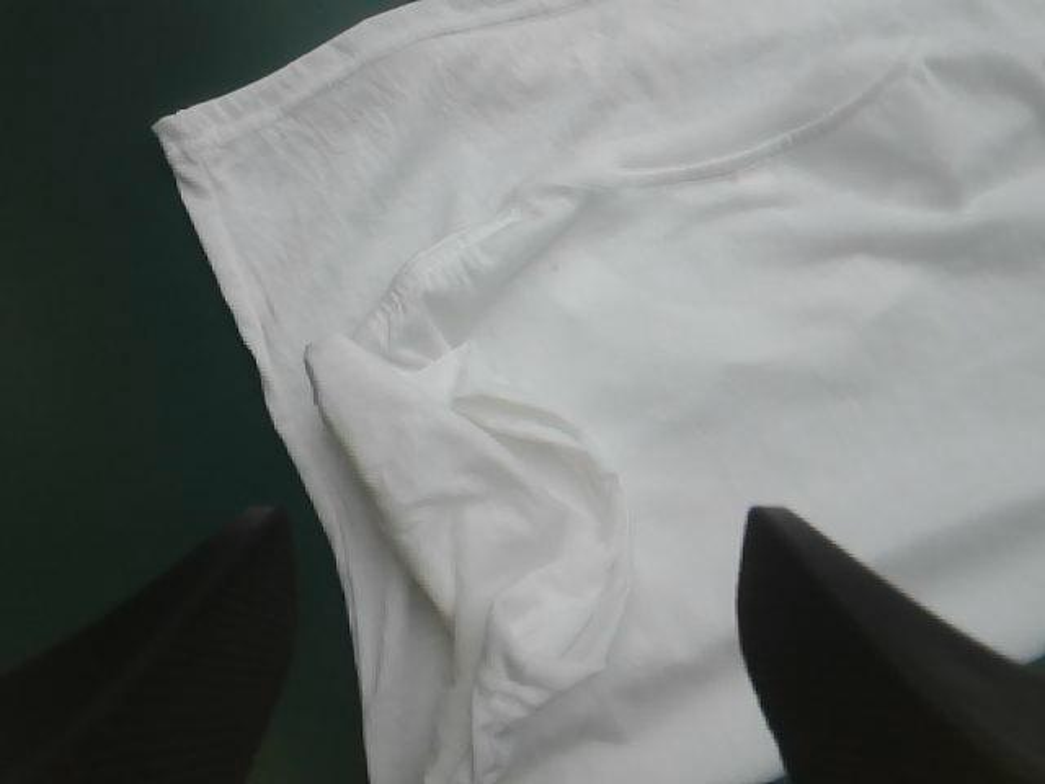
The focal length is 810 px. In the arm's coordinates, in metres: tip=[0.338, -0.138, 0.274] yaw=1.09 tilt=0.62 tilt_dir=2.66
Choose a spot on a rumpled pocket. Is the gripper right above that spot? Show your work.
Rumpled pocket: at (492, 541)
Going straight down, the gripper lands at: (524, 565)
Offset right in the image ≈ -0.011 m
Offset up in the image ≈ 0.008 m
Image right, in the arm's axes = (cos(yaw), sin(yaw)) = (cos(1.09), sin(1.09)) = (0.462, 0.887)
Image up, in the arm's axes = (-sin(yaw), cos(yaw)) = (-0.887, 0.462)
Move = offset right × image right + offset up × image up = -0.011 × (0.462, 0.887) + 0.008 × (-0.887, 0.462) = (-0.012, -0.006) m
Goal = tip + move = (0.338, -0.138) + (-0.012, -0.006) = (0.326, -0.144) m
Length of the move = √((-0.012)² + (-0.006)²) = 0.013 m
Lined up (within 0.02 m)? 0.013 < 0.02, so yes
